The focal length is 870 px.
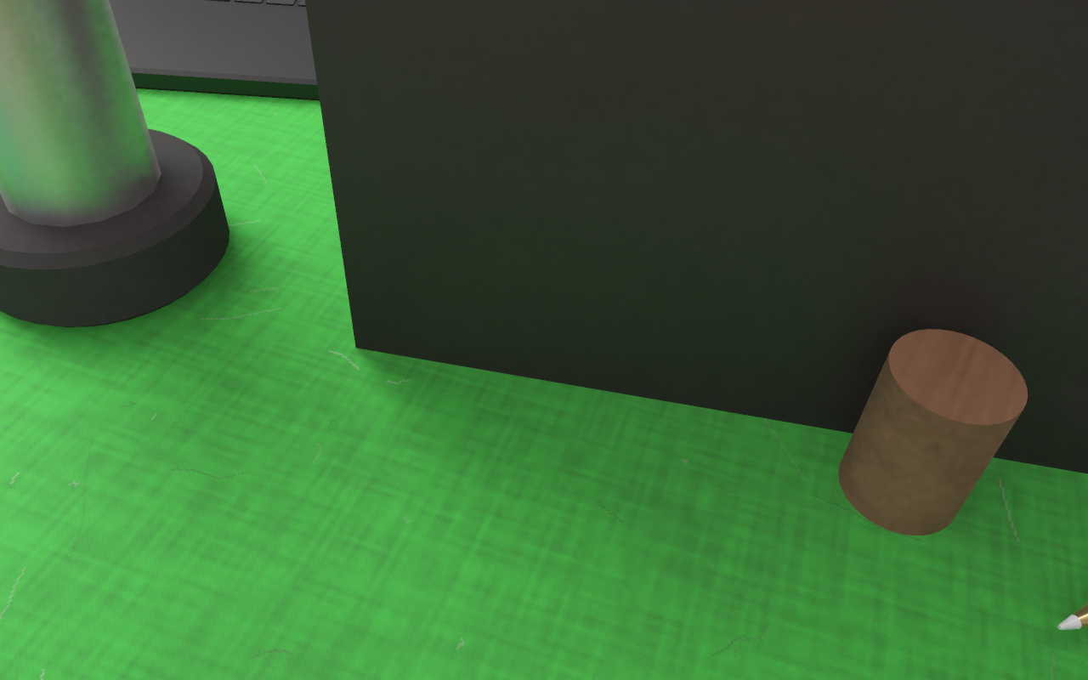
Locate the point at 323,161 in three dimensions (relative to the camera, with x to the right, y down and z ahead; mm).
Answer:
(-106, -86, 417)

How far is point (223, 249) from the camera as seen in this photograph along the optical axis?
13.98 inches

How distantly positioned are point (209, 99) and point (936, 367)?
377 mm

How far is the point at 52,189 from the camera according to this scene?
304 millimetres

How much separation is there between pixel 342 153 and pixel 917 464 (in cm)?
19.6

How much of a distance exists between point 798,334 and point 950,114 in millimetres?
84

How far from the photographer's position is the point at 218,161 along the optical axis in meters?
0.412

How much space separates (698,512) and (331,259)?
7.29 inches

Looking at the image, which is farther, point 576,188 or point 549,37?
point 576,188

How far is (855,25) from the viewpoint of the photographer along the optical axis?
0.212 m

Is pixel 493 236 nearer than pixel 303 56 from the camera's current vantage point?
Yes

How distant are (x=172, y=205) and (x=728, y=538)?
0.769 ft

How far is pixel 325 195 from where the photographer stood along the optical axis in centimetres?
39.7

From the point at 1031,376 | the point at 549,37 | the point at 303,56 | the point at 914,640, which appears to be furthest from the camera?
the point at 303,56

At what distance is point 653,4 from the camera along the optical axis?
0.218 meters

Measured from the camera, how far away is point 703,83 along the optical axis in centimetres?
22.9

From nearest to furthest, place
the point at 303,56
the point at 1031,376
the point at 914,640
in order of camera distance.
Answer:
1. the point at 914,640
2. the point at 1031,376
3. the point at 303,56

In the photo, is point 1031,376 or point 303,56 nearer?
point 1031,376

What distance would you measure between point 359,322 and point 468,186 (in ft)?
0.255

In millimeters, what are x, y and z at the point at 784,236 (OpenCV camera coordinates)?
(71, -31, 256)

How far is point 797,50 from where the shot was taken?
219 millimetres

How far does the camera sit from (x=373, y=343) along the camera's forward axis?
32.2 centimetres

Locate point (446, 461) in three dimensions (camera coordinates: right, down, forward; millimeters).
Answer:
(-32, 41, 289)
